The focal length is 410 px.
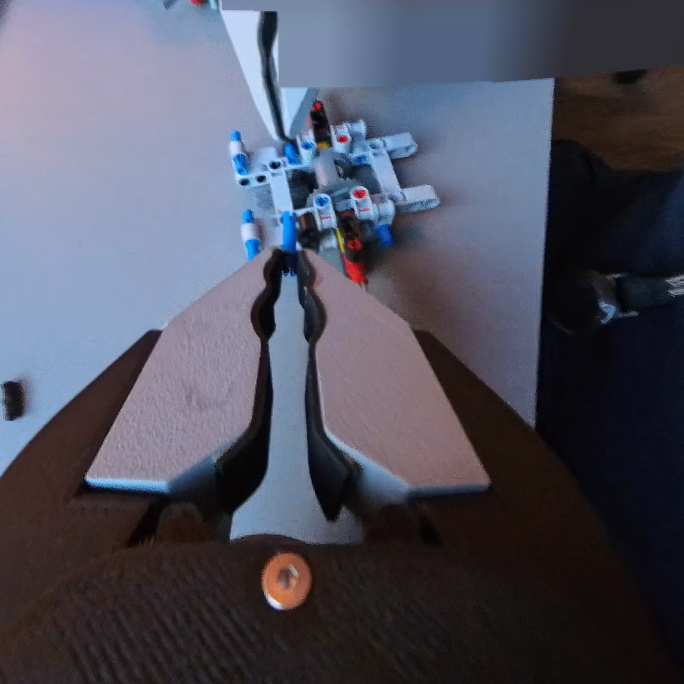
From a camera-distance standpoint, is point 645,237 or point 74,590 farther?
point 645,237

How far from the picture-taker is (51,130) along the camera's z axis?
0.667 feet

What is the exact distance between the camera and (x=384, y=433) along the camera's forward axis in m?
0.076

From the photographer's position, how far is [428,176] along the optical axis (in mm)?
205

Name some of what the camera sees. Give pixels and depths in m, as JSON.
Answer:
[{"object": "desk", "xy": [91, 172], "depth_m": 0.197}, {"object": "grey assembly", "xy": [327, 185], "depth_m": 0.171}]

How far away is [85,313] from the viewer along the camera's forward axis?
0.577ft

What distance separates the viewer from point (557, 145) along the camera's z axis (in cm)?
35.8

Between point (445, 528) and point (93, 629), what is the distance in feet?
0.150

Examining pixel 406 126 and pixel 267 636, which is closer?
pixel 267 636

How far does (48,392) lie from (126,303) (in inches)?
1.91

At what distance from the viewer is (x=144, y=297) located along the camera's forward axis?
180 mm

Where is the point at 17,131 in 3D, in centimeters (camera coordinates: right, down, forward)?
(-18.5, -12.1, 20.2)

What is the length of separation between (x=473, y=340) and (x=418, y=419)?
0.370 feet

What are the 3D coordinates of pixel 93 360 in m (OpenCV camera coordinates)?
(-0.109, 0.007, 0.171)

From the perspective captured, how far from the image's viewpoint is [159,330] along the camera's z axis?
0.298 feet

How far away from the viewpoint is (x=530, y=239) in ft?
0.649

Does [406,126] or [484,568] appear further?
[406,126]
